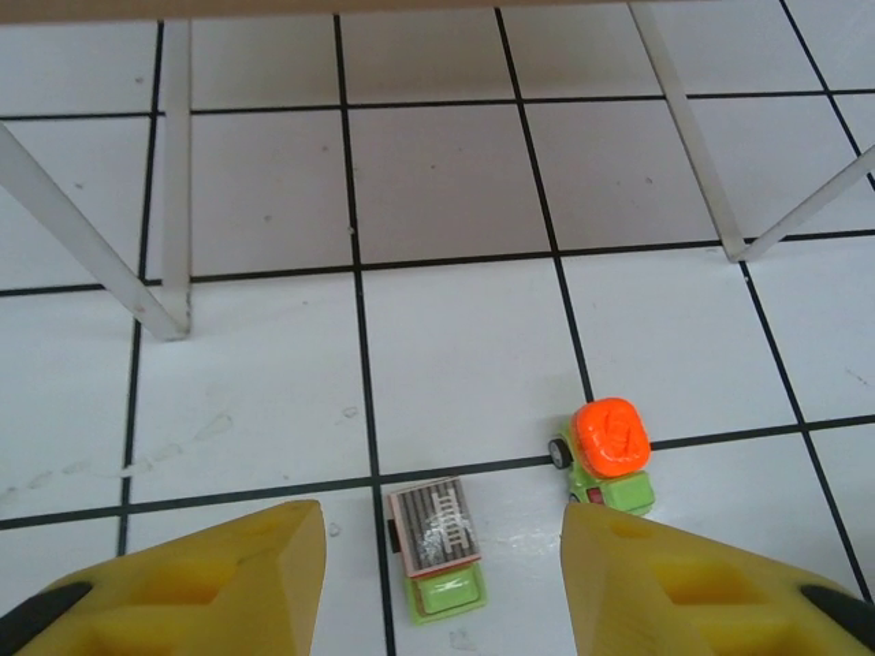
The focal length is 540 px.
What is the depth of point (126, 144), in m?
0.276
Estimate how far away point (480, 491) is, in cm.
22.8
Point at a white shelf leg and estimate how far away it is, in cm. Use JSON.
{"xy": [25, 178], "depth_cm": 13.8}
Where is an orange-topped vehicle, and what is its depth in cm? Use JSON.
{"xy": [603, 444], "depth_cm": 20.3}
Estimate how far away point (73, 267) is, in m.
0.248
